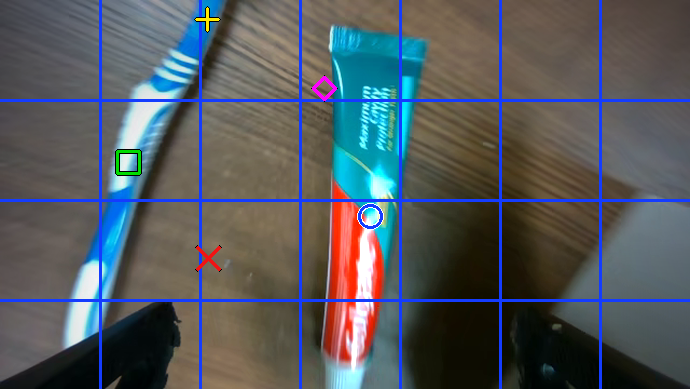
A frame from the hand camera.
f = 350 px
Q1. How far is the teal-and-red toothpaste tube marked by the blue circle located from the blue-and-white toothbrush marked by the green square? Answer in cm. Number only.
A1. 8.9

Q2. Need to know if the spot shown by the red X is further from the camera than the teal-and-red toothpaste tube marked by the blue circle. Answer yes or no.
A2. Yes.

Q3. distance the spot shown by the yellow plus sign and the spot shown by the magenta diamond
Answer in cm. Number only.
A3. 4.5

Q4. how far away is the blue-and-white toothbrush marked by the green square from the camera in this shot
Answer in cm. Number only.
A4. 12.5

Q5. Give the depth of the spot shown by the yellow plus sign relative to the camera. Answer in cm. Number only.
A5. 11.5

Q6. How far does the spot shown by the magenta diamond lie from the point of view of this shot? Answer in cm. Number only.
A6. 13.2

